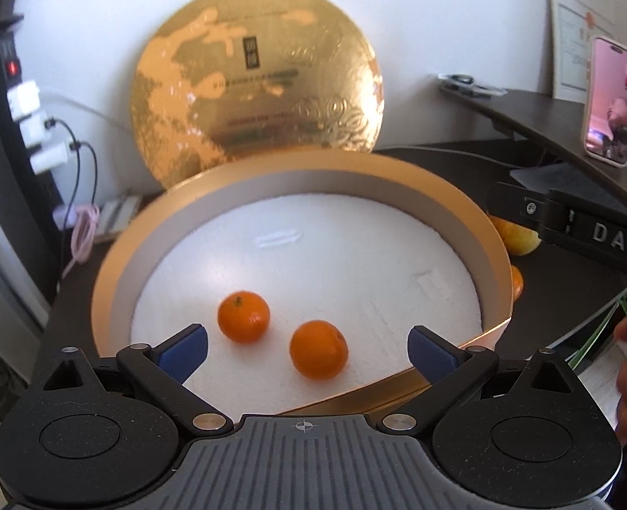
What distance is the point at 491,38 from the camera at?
48.1 cm
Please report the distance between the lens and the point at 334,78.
40.1 cm
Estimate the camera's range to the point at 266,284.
31.6 cm
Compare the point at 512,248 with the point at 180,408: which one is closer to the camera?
the point at 180,408
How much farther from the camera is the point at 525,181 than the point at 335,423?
41.9 cm
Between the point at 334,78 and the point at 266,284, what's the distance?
29.7 cm
